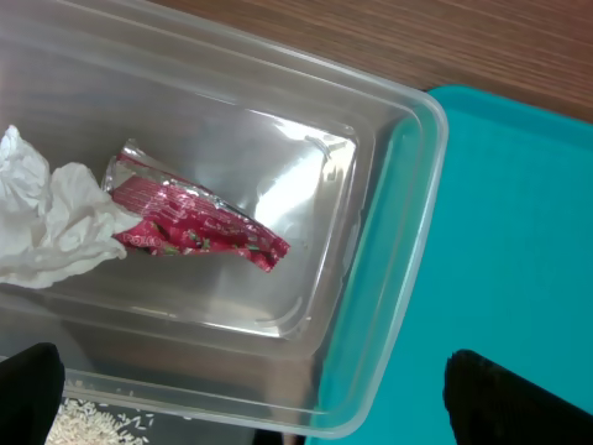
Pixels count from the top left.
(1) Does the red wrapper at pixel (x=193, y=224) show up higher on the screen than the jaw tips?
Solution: Yes.
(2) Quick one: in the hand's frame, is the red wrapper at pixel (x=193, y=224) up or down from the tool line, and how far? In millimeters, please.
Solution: The TCP, moving up or down in gripper coordinates to center on the red wrapper at pixel (x=193, y=224), needs to go 42 millimeters down.
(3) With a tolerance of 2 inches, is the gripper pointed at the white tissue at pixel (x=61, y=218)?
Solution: no
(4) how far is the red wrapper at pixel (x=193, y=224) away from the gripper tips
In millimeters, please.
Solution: About 172 millimeters from the red wrapper at pixel (x=193, y=224).
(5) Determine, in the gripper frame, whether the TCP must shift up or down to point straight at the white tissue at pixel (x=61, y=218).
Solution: In the end effector's frame, pointing straight at the white tissue at pixel (x=61, y=218) requires the gripper to move down.
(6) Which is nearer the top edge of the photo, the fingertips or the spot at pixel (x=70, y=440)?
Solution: The fingertips are nearer the top of the photo than the spot at pixel (x=70, y=440).
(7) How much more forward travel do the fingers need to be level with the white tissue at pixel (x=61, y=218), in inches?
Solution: The white tissue at pixel (x=61, y=218) is 5.7 inches ahead.
